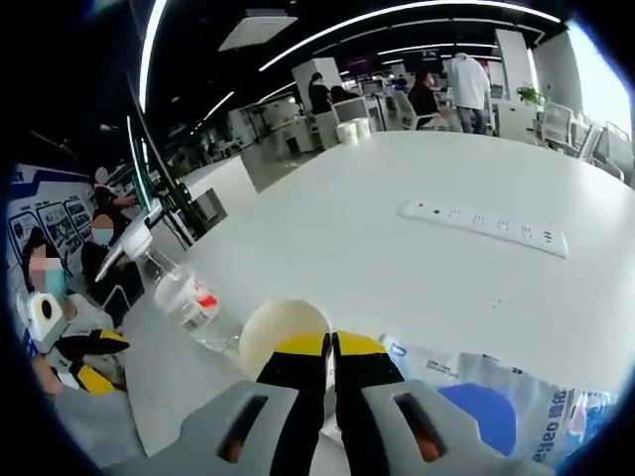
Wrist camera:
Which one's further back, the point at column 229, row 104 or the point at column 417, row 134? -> point at column 229, row 104
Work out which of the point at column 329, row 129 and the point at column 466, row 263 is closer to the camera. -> point at column 466, row 263
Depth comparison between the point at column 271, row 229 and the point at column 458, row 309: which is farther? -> point at column 271, row 229
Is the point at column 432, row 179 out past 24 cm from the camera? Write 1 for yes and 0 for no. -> 1
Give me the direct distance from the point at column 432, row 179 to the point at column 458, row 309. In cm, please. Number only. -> 29.9
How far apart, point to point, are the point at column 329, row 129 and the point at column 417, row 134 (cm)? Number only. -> 253.9
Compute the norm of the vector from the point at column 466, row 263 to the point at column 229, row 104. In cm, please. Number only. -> 556.3
